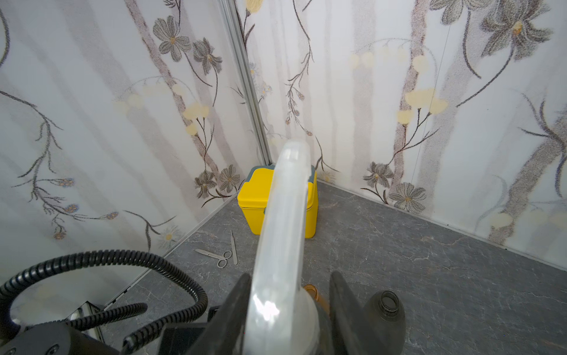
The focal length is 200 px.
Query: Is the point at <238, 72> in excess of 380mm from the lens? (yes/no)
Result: Yes.
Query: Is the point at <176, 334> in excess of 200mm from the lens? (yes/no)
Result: No.
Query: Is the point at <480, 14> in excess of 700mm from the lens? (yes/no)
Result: No.
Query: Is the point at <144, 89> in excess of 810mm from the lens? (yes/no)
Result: No.
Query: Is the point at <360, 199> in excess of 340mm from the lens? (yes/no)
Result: Yes.
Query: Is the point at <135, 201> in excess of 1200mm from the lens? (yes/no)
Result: No.
